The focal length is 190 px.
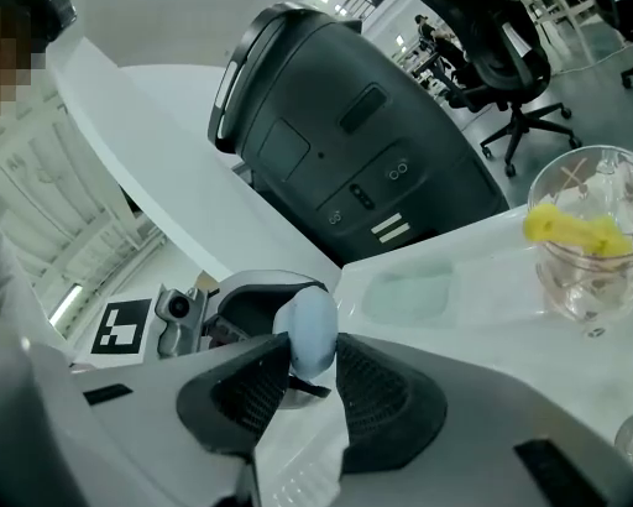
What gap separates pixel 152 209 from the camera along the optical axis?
418mm

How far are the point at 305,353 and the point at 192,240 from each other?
0.452m

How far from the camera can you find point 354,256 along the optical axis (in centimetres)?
63.5

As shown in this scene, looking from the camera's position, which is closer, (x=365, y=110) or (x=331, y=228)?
(x=365, y=110)

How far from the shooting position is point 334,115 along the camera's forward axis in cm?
36.4

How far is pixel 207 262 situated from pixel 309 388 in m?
0.493

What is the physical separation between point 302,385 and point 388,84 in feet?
1.656

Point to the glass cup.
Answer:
(594,287)

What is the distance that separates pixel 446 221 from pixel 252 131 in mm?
592

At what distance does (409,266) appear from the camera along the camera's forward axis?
0.793 feet

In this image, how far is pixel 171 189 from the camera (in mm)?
401

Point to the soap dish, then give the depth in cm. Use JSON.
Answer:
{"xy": [407, 294], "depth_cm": 22.4}

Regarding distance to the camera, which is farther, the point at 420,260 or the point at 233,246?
the point at 233,246

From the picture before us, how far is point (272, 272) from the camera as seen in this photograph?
168 millimetres

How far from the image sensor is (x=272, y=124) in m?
0.425

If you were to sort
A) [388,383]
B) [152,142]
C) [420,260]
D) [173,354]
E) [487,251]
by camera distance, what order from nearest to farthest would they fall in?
[388,383], [173,354], [487,251], [420,260], [152,142]

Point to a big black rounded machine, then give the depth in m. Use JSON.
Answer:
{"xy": [351, 144], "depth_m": 0.394}

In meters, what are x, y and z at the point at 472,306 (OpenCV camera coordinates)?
(0.154, 0.054, 0.151)

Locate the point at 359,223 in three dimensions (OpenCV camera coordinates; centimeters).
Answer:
(12.5, -8.9, 53.6)

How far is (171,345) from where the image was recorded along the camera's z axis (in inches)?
4.57
